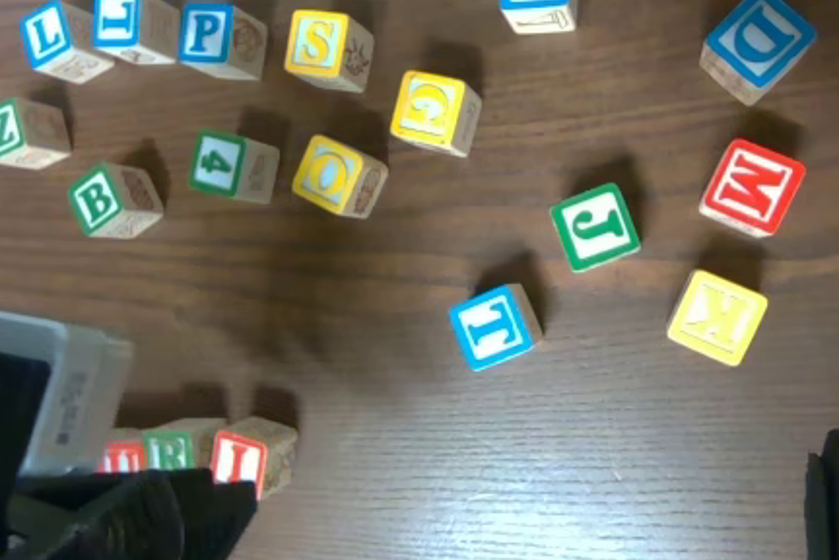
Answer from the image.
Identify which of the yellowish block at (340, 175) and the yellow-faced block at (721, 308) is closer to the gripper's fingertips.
yellow-faced block
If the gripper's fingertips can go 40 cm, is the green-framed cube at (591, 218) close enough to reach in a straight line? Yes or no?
yes
